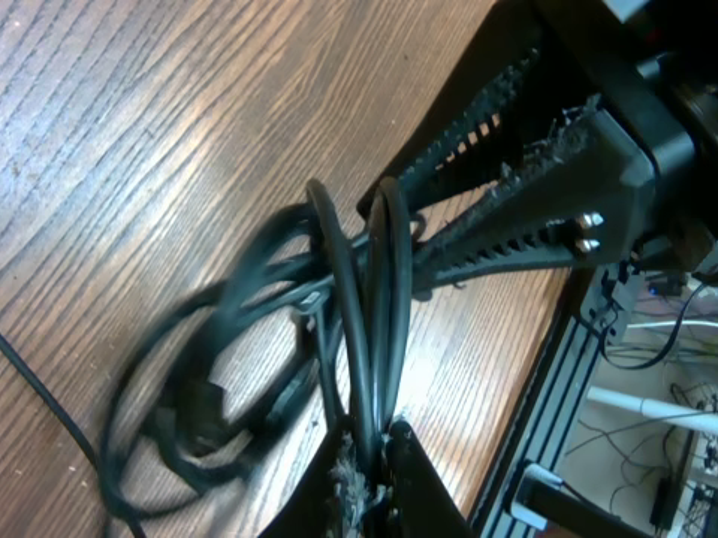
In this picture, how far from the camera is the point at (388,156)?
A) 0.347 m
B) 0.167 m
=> A
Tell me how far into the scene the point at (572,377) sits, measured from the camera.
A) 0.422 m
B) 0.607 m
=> A
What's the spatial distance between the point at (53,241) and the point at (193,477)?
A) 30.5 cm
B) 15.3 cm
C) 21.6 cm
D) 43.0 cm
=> B
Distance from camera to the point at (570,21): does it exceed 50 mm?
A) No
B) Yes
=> B
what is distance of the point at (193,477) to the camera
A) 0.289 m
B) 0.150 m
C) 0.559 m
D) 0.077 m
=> A
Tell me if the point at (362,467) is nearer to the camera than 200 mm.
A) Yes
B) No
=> A
